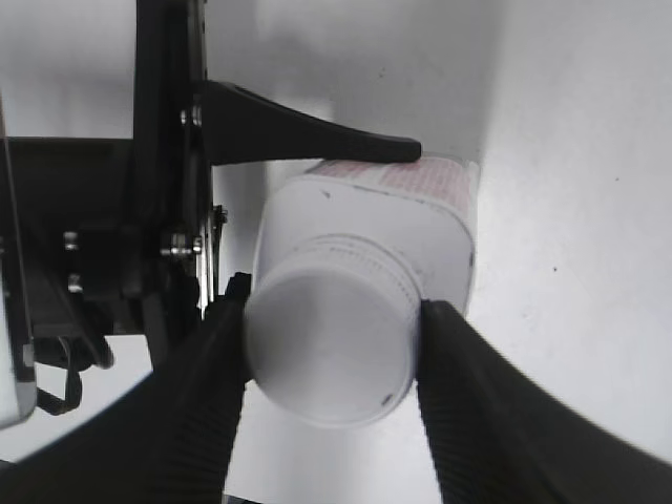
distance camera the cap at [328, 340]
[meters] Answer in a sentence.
It's roughly 0.106 m from the lens.
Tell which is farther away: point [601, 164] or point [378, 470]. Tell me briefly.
point [378, 470]
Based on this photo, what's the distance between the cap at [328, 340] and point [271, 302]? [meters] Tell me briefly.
Straight line: 0.014 m.
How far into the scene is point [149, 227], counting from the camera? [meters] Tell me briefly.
Estimated at 0.142 m.
